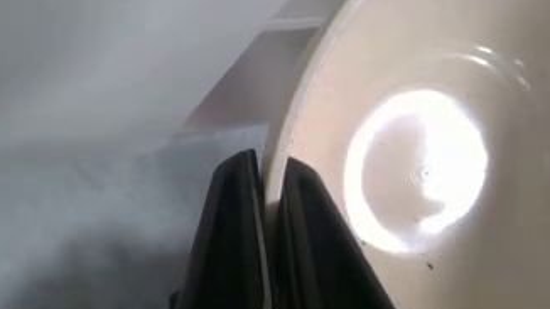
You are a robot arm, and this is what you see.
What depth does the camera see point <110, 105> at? Depth: 481 mm.
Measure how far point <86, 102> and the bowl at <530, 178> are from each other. It's about 368 mm.
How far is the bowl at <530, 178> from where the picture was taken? That's 181 mm.
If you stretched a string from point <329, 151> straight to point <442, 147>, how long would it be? I'd say 40 mm.
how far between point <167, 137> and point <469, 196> I get 501 mm.
